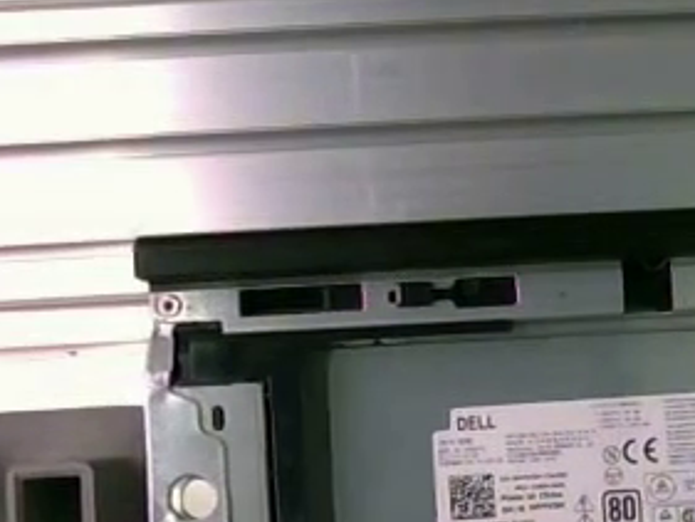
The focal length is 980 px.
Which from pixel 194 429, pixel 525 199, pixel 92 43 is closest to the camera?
pixel 194 429

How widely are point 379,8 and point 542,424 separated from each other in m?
0.232

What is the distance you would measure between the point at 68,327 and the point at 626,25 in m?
0.250

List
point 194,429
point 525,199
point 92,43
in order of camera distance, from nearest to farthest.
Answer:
point 194,429, point 525,199, point 92,43

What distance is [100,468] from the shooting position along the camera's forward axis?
1.150 feet

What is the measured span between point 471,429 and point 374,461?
0.023 meters

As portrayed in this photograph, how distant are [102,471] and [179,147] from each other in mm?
130

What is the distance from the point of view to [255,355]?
8.53 inches

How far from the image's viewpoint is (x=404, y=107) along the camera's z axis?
395 mm

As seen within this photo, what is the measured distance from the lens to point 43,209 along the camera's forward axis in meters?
0.403

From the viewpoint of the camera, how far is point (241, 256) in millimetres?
218

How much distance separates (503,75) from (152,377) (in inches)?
8.99

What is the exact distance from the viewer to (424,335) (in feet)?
0.726

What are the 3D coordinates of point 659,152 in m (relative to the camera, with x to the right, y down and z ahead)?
(0.124, -0.043, 0.383)

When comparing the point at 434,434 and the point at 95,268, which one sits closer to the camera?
the point at 434,434

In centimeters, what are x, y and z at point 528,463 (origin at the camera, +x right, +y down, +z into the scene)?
(4.1, 4.6, 21.6)

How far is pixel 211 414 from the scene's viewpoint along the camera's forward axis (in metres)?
0.212

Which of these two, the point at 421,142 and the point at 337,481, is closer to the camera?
the point at 337,481

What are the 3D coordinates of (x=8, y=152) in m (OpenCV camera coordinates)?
(-0.131, -0.041, 0.408)

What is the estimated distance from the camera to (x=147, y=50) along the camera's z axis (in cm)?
40.9

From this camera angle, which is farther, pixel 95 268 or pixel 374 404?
pixel 95 268

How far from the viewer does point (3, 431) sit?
385 millimetres

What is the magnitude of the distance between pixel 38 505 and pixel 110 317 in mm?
79
